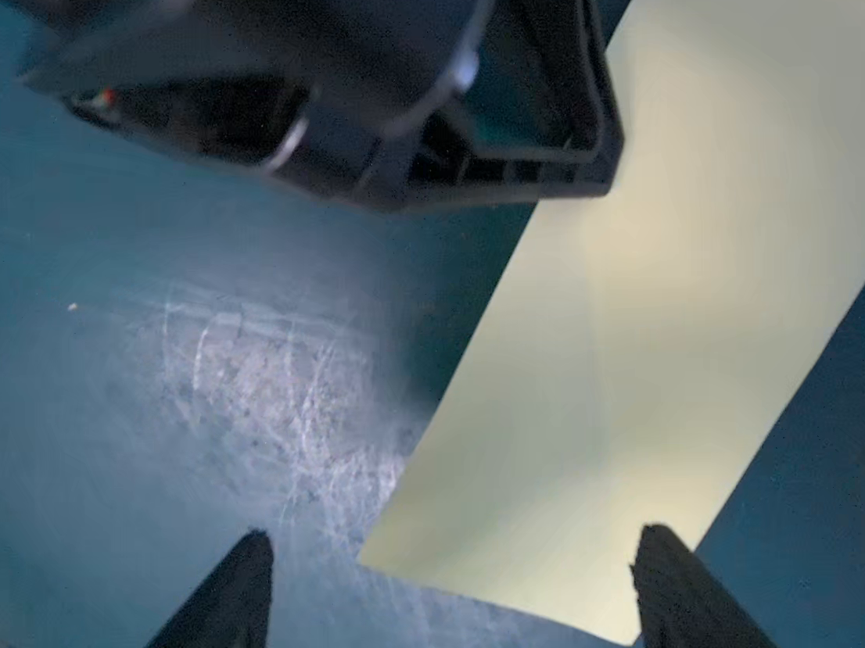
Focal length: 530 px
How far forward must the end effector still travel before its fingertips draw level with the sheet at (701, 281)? 7.3 cm
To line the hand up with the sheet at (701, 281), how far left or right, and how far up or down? right 7.9 cm, up 1.4 cm
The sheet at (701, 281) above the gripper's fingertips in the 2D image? yes
